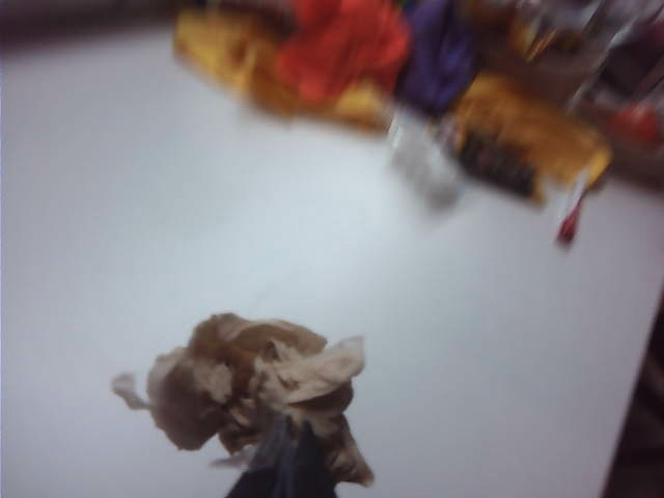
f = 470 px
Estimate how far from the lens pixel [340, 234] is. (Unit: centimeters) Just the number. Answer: 41.9
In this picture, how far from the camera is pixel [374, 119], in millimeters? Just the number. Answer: 543
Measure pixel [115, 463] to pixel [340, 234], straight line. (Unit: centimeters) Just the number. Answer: 24.2
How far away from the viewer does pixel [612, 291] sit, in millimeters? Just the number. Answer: 492
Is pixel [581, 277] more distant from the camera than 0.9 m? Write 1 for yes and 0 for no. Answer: 0
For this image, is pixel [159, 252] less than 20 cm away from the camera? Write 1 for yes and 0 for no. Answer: 0
